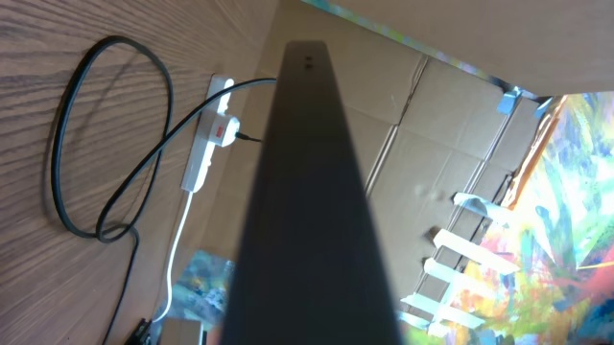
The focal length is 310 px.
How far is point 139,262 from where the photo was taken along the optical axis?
459 millimetres

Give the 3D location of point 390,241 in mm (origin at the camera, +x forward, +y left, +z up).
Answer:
(1044, -278, -231)

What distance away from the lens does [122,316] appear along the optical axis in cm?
46.8

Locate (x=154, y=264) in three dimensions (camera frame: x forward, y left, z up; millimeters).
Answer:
(543, 268, -160)

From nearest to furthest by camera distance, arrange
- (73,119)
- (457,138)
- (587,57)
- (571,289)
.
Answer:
(73,119) → (587,57) → (457,138) → (571,289)

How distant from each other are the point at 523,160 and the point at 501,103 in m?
0.204

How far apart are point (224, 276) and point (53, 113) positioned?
96.8cm

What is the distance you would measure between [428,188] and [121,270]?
0.871 meters

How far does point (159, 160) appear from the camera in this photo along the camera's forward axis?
1.267ft

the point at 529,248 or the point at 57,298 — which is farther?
the point at 529,248

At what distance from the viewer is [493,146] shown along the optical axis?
3.189 ft

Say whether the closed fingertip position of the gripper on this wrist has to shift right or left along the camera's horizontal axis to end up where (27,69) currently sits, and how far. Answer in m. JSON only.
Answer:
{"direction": "left", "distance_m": 0.151}

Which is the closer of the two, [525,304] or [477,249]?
[477,249]

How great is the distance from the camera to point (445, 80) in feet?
3.006

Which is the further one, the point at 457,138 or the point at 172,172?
the point at 457,138

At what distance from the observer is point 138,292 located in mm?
507

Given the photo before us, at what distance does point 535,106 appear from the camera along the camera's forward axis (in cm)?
94.5

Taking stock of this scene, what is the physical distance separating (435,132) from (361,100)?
252 mm

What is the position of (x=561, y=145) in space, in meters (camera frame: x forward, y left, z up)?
(0.986, -0.812, 0.089)

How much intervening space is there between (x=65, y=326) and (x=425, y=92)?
0.939 meters

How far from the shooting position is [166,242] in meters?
0.573

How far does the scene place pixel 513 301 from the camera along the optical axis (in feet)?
3.712

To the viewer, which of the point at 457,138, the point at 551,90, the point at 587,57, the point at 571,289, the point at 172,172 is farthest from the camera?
the point at 571,289

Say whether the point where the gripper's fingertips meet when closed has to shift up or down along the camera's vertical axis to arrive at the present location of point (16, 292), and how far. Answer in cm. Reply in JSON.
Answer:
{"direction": "down", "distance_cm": 5.2}

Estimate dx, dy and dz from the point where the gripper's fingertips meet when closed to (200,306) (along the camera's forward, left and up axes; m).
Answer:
(0.993, 0.378, -0.434)

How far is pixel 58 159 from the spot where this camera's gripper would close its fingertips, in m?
0.202

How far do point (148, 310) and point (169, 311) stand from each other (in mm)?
541
